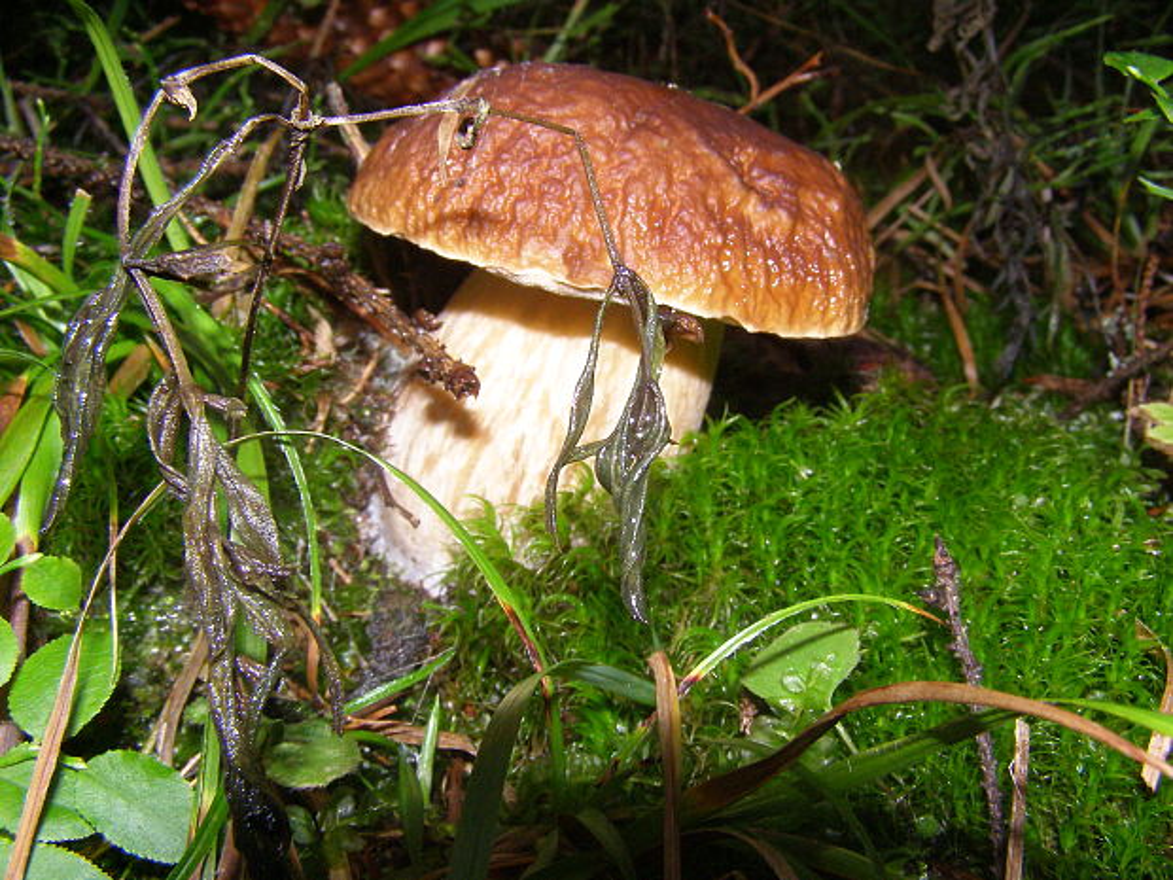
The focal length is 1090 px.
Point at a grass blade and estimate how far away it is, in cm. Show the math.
Position in the image: (778, 619)
Edges: (682, 678), (920, 608)
Size in the image = √((920 − 682)² + (678 − 608)²) = 248 px
Actual size ≈ 3.9 cm
Distance = focal length × actual size ÷ size in the image = 1090 × 3.9 ÷ 248 = 17.1 cm
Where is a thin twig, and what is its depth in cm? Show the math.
Position in the image: (971, 678)
Edges: (937, 538), (1001, 856)
Size in the image = √((1001 − 937)² + (856 − 538)²) = 324 px
Actual size ≈ 5.5 cm
Distance = focal length × actual size ÷ size in the image = 1090 × 5.5 ÷ 324 = 18.5 cm
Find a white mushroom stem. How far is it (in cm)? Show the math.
Position in the image: (515, 411)
Edges: (367, 521), (716, 324)
Size in the image = √((716 − 367)² + (521 − 324)²) = 401 px
Actual size ≈ 8.6 cm
Distance = focal length × actual size ÷ size in the image = 1090 × 8.6 ÷ 401 = 23.4 cm
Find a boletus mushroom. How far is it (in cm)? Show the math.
Position in the image: (559, 267)
Edges: (373, 502), (789, 142)
Size in the image = √((789 − 373)² + (502 − 142)²) = 550 px
Actual size ≈ 10.5 cm
Distance = focal length × actual size ÷ size in the image = 1090 × 10.5 ÷ 550 = 20.8 cm
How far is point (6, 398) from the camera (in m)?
0.199
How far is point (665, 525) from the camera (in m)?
0.222
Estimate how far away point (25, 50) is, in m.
0.299
